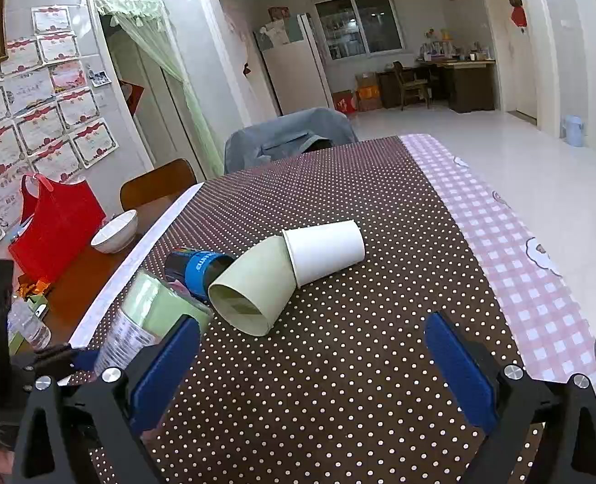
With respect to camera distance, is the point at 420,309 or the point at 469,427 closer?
the point at 469,427

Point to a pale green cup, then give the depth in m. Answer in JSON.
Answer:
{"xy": [252, 292], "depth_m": 0.268}

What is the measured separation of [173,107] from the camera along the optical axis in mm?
2157

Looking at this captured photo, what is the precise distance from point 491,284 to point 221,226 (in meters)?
0.486

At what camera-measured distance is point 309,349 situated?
270 millimetres

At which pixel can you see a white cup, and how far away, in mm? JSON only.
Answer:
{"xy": [325, 251], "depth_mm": 318}

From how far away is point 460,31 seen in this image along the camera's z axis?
2951 millimetres

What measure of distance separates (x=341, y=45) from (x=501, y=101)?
2.824 meters

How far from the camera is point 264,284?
281 mm

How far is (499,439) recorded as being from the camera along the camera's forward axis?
0.040 m

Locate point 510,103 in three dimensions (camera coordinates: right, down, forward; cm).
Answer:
(285.3, -189.1, 266.5)

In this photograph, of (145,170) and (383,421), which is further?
(145,170)

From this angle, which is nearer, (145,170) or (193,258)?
(193,258)

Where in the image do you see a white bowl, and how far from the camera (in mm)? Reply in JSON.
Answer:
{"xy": [115, 237], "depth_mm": 622}

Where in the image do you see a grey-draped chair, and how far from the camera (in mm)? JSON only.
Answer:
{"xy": [288, 137], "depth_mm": 996}

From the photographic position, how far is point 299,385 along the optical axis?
9.44 inches

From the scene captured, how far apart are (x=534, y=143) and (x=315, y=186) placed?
2.717 metres

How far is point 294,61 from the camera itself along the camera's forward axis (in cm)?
328.1

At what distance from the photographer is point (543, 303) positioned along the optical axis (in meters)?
0.201

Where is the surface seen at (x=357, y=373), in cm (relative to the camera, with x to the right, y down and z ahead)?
(5.3, 11.9, 23.2)

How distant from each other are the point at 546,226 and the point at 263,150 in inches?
61.51
